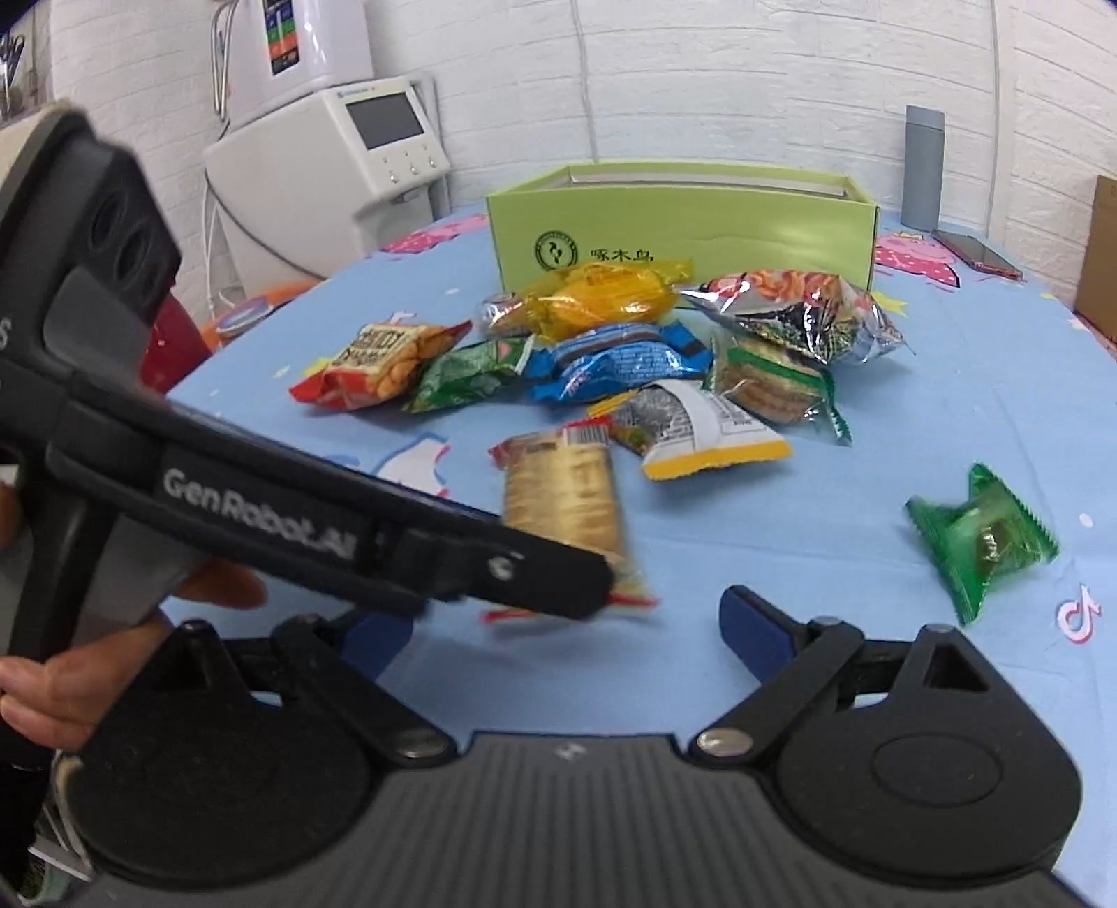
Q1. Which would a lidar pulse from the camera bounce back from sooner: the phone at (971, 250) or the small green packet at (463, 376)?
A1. the small green packet

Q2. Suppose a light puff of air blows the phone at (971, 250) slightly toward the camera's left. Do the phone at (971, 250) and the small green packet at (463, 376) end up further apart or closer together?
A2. closer together

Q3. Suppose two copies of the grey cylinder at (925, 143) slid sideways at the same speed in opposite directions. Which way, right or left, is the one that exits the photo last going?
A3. left

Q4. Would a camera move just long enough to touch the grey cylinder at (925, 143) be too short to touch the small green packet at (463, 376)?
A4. no

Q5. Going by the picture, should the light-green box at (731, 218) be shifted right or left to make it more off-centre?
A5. right

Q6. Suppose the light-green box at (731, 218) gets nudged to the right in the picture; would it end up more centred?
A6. no

